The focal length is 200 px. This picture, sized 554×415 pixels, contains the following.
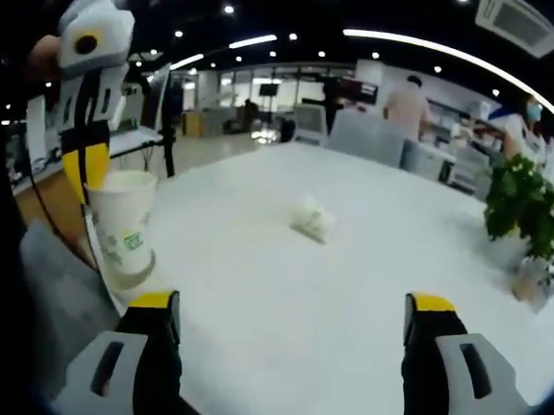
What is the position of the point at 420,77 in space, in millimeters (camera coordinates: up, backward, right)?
(3024, -3110, 3257)

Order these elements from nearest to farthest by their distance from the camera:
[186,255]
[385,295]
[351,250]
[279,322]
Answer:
1. [279,322]
2. [385,295]
3. [186,255]
4. [351,250]

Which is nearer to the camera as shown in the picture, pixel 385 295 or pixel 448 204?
pixel 385 295

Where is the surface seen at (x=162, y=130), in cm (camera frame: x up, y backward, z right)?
(30.4, -68.0, -46.2)

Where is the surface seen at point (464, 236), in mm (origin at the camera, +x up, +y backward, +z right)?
(-93, -422, 565)

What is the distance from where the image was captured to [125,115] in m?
4.15

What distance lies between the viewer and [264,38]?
3366 millimetres

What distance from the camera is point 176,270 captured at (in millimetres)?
306

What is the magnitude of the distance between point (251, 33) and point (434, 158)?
455.8 cm

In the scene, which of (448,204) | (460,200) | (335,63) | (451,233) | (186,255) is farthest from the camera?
(335,63)

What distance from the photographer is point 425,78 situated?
3.05 m

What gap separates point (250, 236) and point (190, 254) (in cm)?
12.4

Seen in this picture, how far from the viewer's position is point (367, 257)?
36.2 cm

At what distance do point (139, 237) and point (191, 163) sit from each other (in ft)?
11.36

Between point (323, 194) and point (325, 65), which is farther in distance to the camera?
point (325, 65)

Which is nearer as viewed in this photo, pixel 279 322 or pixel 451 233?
pixel 279 322

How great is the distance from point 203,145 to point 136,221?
15.538 feet

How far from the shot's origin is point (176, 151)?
3.97 m

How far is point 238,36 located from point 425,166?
485.1 centimetres

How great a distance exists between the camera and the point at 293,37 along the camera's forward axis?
3.06 meters

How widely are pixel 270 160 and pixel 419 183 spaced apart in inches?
28.19

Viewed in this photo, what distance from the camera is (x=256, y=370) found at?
179 millimetres

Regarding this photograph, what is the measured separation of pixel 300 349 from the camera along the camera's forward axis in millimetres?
207
